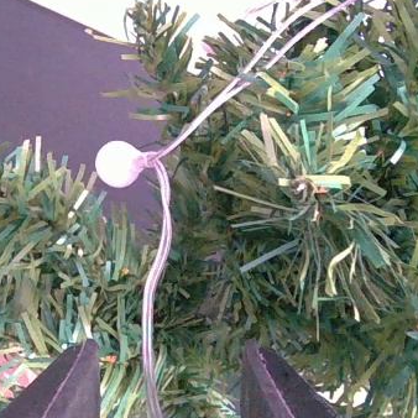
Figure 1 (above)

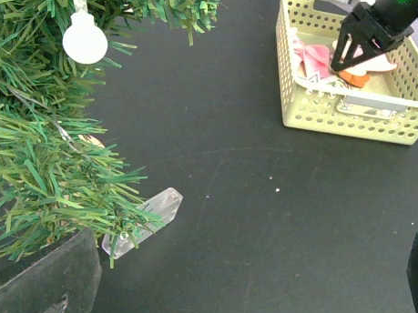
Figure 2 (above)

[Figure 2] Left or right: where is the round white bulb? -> Left
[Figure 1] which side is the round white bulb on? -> Left
